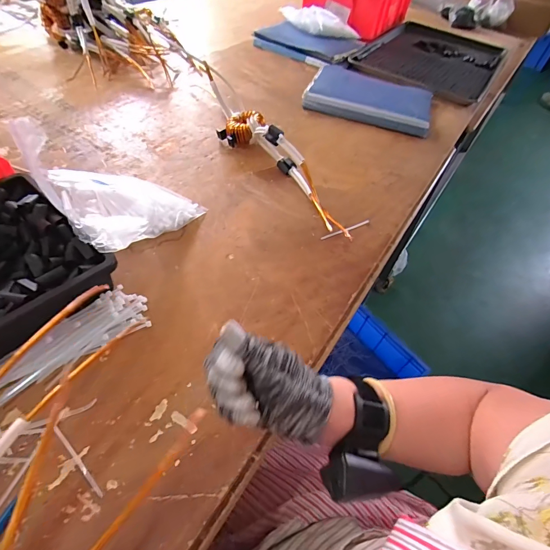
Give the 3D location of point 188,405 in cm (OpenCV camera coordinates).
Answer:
(-9.7, 14.6, 38.1)

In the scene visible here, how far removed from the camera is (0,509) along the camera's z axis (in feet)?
1.008

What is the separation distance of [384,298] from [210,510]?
1203mm

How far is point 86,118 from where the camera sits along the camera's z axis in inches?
28.75

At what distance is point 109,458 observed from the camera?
34.1 centimetres

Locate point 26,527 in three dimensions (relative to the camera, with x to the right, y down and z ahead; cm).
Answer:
(-21.9, 22.3, 30.1)

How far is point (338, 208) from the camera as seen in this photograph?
627mm

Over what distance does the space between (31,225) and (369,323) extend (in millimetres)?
996

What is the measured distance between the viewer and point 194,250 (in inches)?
20.69

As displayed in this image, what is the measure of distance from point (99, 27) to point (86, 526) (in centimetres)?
106.8

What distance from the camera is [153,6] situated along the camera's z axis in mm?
1162

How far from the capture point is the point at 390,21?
1266 mm

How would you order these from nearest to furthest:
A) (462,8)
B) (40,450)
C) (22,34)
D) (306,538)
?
(40,450) < (306,538) < (22,34) < (462,8)

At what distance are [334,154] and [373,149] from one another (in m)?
0.093

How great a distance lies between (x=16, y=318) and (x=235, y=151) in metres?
0.494

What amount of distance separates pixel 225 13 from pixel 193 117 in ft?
2.704

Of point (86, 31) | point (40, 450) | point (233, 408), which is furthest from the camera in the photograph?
point (86, 31)

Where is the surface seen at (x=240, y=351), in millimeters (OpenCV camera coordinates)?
(-29, 65, 290)

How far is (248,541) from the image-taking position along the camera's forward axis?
0.439m

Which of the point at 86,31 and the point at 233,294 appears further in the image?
the point at 86,31

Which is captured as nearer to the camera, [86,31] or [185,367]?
[185,367]

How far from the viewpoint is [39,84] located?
2.611 feet
